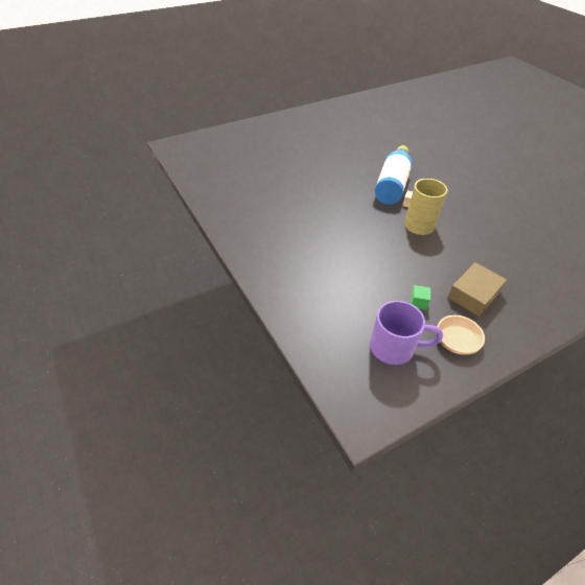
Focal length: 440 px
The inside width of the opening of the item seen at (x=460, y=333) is 74 mm.
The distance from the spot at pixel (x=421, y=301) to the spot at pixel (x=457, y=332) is 82 mm.
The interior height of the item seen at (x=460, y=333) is 13 mm.
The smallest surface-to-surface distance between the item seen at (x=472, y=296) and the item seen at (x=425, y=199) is 135 mm.
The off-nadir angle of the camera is 42 deg.
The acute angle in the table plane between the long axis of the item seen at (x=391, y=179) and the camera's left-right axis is 71 deg.
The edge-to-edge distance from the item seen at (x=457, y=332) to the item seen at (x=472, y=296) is 34 mm.
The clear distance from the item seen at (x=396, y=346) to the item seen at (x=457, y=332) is 18 mm.
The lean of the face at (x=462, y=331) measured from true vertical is 89 deg.
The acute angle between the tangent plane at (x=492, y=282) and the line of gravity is 90 deg.
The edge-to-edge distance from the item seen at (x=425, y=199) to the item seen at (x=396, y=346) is 276 mm.
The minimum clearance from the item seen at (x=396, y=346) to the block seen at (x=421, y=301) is 62 mm.
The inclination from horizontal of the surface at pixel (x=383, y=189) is 90 deg.
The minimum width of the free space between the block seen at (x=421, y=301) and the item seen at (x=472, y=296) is 40 mm.
